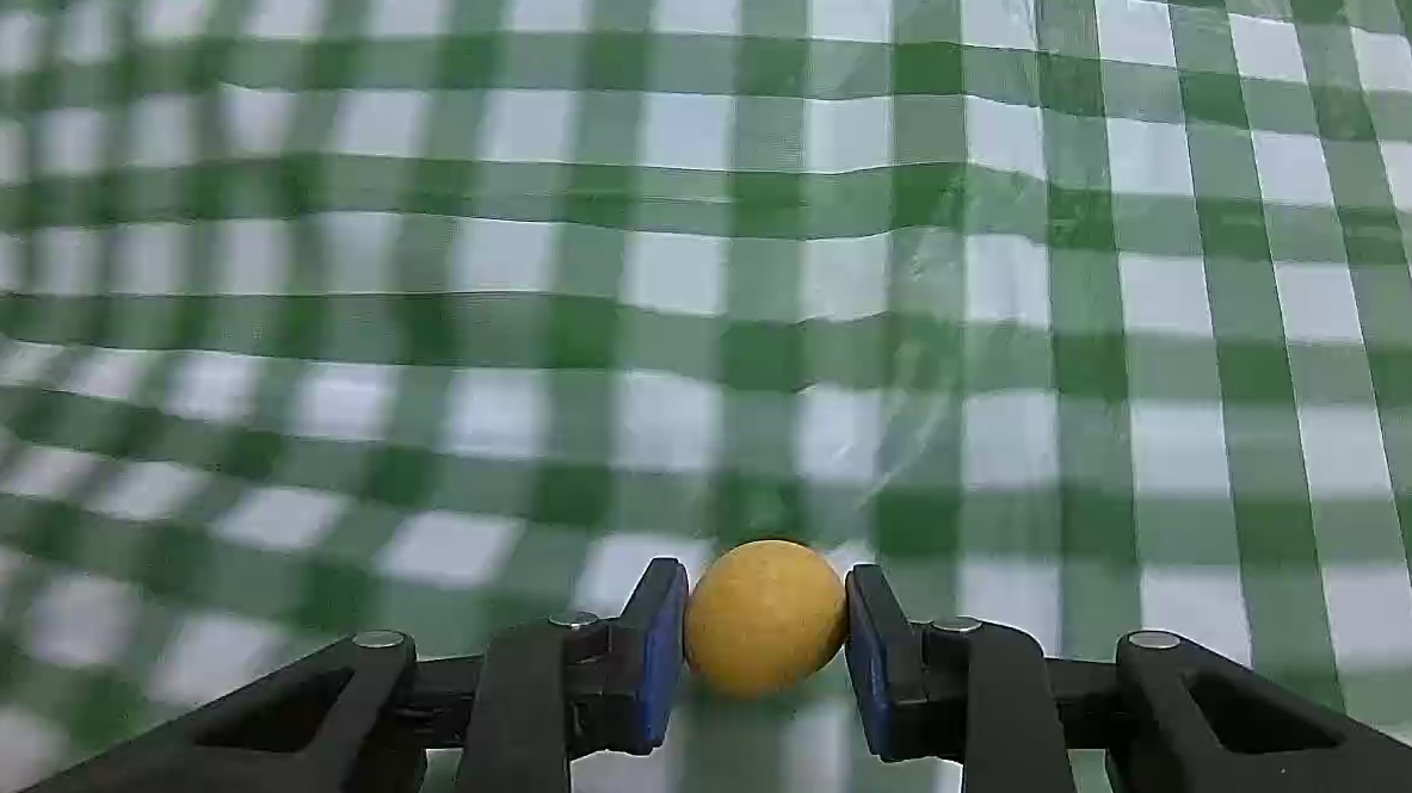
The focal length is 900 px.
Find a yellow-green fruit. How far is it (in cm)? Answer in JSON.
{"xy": [766, 606], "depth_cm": 13.1}
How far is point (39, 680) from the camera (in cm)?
19.4
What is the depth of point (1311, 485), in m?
0.242
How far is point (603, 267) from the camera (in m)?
0.304
